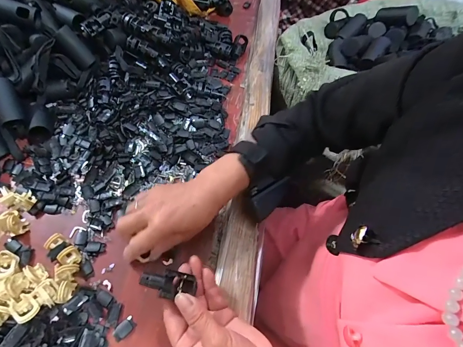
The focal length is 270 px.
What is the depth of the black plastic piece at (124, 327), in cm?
29.4
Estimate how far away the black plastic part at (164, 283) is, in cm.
26.2
